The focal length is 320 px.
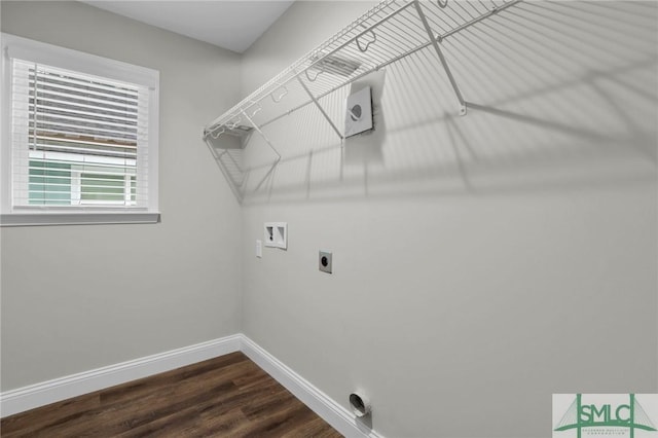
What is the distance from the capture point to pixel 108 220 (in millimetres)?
2021

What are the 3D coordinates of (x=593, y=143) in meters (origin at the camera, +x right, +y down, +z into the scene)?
(0.68, -0.19, 0.81)

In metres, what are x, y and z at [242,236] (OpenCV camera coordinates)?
(-0.70, 0.15, 2.55)

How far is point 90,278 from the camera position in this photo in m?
1.98

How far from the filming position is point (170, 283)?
2.26m

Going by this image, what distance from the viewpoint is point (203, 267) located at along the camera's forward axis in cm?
238

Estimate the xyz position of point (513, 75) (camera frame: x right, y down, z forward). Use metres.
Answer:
(0.56, -0.43, 0.96)

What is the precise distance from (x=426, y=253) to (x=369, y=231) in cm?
30

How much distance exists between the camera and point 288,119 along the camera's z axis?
1989 mm

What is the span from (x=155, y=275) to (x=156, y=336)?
43cm

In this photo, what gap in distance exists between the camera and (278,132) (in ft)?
6.85

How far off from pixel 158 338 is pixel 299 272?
1182 millimetres

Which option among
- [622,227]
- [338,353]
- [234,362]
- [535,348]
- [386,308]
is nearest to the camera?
[622,227]

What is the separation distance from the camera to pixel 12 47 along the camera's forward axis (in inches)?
68.4

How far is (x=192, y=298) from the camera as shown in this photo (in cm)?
235

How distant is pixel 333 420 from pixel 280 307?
2.39 ft

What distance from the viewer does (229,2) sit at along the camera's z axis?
1.95 m

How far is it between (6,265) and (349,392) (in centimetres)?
199

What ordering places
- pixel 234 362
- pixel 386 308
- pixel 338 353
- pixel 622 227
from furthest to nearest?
pixel 234 362 > pixel 338 353 > pixel 386 308 > pixel 622 227

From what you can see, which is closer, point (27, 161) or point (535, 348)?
point (535, 348)

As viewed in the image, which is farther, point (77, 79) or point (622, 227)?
point (77, 79)

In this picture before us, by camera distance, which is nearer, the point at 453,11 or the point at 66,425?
the point at 453,11

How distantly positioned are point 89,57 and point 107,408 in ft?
6.89
